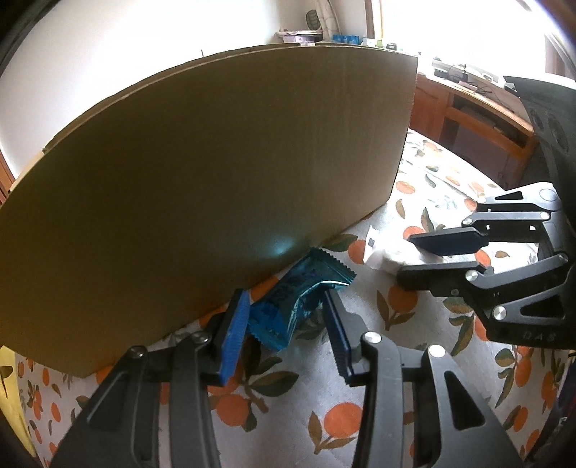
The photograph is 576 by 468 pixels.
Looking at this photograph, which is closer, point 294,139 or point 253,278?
point 294,139

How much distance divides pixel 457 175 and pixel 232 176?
25.4 cm

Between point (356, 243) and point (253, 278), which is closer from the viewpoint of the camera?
point (253, 278)

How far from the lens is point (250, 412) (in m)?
0.088

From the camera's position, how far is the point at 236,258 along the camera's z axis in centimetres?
10.4

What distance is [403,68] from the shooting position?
7.8 centimetres

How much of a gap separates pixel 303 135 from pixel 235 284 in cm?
8.6

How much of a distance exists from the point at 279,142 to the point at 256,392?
11.9 cm

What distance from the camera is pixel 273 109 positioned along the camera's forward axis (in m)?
0.063

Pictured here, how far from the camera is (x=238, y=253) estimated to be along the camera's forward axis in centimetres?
10.3

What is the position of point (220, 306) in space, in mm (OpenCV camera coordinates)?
(-40, 41, 126)

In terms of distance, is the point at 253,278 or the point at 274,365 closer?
the point at 274,365

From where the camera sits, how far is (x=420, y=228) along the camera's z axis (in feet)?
0.498

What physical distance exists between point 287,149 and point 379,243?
0.293 ft

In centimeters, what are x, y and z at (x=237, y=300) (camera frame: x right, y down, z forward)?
(-2.3, 2.9, 10.0)

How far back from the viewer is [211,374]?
0.058 metres

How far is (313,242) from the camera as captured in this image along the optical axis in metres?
0.140

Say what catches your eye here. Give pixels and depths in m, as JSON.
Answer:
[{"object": "blue packet", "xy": [288, 306], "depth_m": 0.107}]
